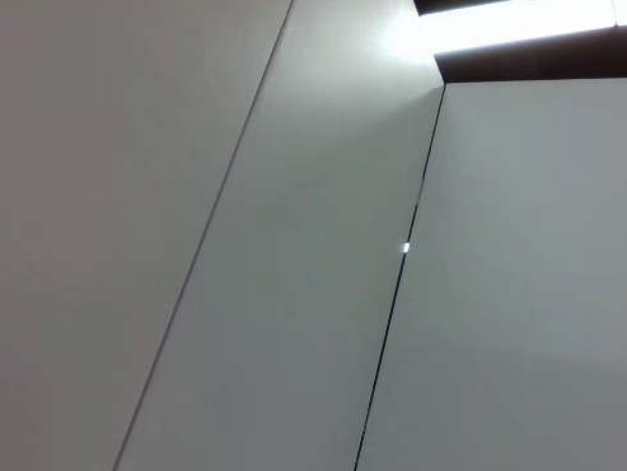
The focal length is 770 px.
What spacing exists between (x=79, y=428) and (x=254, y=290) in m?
0.241

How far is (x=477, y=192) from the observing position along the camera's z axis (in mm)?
1093

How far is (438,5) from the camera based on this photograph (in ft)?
10.422

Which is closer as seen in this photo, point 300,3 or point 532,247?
point 300,3

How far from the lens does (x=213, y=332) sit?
0.653 meters

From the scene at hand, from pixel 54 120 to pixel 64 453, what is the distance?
216mm

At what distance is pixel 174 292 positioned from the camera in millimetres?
604

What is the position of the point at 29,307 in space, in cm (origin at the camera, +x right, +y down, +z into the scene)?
(-17.5, 4.4, 47.2)

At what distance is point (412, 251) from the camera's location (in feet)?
3.575

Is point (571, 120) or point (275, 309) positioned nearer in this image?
point (275, 309)

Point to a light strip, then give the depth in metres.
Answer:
(541, 15), 2.966 metres

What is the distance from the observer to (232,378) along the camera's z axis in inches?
26.82

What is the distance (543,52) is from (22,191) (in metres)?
3.035

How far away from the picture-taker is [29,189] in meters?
0.472

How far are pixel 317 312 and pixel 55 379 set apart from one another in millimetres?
385

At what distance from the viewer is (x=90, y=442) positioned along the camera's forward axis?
522 millimetres

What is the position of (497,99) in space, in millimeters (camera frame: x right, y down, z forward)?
(271, -200, 1169)

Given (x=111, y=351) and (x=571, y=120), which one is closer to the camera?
(x=111, y=351)
